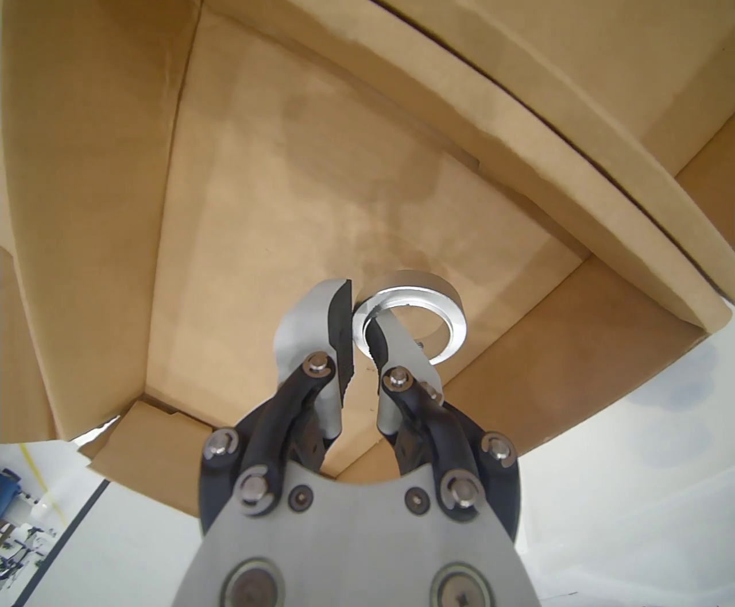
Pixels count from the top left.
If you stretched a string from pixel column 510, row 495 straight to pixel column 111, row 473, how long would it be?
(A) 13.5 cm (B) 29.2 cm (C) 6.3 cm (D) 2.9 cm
(B) 29.2 cm
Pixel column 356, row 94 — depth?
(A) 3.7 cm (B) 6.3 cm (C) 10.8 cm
(C) 10.8 cm
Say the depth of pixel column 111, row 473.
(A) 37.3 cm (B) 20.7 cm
(B) 20.7 cm
